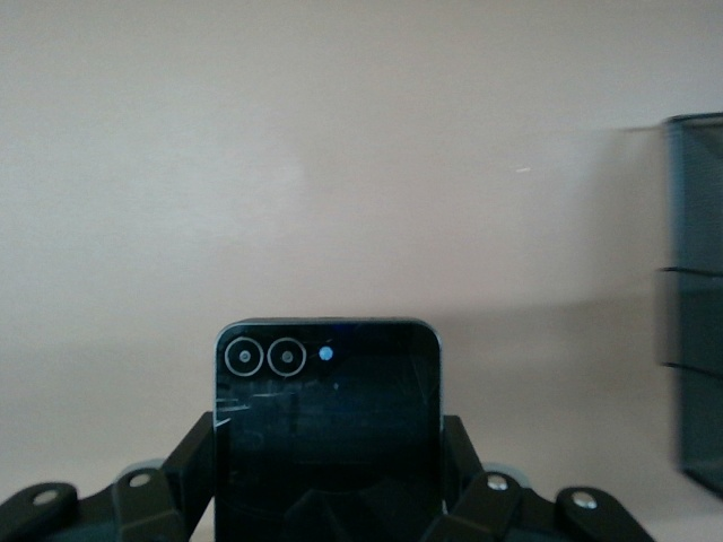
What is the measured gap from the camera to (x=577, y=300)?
1.278 feet

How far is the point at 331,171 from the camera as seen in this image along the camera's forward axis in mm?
366

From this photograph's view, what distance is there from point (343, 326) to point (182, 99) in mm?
301

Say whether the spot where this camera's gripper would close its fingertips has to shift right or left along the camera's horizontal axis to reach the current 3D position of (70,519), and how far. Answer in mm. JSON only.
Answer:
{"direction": "left", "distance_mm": 58}

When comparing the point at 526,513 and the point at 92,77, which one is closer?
the point at 526,513

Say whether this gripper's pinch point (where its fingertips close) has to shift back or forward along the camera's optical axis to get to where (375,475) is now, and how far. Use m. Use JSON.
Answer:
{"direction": "back", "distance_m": 0.026}

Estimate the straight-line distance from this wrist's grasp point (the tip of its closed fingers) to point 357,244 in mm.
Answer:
224

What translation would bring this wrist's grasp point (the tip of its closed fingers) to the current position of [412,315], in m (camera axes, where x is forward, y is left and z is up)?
(0.215, -0.053, 0.023)

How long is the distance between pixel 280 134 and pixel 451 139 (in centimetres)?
14.4

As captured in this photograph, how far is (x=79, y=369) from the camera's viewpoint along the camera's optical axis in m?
0.359

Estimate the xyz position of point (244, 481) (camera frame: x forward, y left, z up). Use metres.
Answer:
(0.138, 0.038, -0.066)

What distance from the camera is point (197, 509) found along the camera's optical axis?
0.127 metres

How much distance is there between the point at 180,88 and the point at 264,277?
168 millimetres

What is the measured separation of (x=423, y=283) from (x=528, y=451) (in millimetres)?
182

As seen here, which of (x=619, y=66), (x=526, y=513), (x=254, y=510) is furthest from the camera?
(x=619, y=66)

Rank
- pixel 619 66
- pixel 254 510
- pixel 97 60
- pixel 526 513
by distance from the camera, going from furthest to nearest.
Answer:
pixel 619 66 → pixel 97 60 → pixel 254 510 → pixel 526 513

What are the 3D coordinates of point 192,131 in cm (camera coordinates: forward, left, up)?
(35.6, 14.1, 11.6)

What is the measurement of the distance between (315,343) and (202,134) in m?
0.282

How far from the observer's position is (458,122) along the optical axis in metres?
0.373

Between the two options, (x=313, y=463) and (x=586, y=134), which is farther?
(x=586, y=134)

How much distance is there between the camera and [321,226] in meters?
0.368

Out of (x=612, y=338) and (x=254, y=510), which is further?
(x=612, y=338)

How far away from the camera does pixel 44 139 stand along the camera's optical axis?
0.347 meters

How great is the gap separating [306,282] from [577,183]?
253 mm

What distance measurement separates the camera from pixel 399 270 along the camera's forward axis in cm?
37.5

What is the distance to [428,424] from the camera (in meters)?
0.140

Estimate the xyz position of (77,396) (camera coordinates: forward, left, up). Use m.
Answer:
(0.360, 0.239, -0.103)
